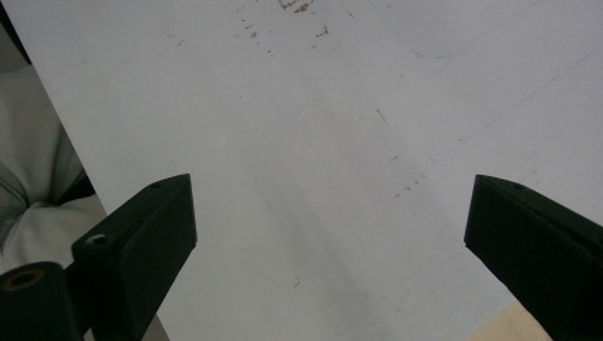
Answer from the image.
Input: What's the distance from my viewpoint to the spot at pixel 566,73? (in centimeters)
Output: Maybe 28.7 centimeters.
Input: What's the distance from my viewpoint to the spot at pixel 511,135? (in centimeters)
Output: Maybe 27.0 centimeters.
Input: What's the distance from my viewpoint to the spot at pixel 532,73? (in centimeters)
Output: Maybe 28.6 centimeters.
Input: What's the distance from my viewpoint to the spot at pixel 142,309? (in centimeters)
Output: Maybe 6.6 centimeters.
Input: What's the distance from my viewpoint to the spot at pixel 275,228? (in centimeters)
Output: Maybe 24.8 centimeters.
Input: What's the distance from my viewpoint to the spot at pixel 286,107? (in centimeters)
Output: Maybe 27.3 centimeters.
